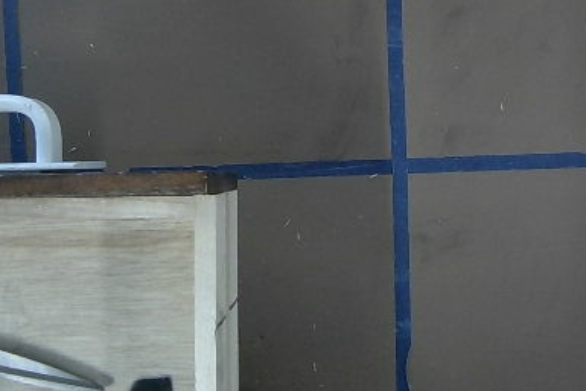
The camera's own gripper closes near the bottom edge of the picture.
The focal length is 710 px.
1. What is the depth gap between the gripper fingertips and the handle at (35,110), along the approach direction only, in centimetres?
~15.4 cm
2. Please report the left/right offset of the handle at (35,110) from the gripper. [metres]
left: 0.143 m
